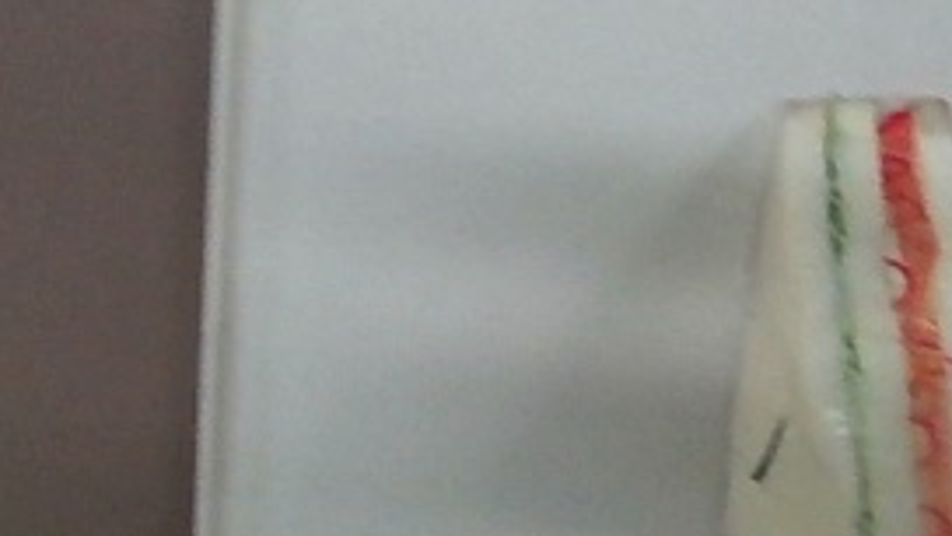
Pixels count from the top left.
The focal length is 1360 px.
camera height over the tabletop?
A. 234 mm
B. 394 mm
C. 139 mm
B
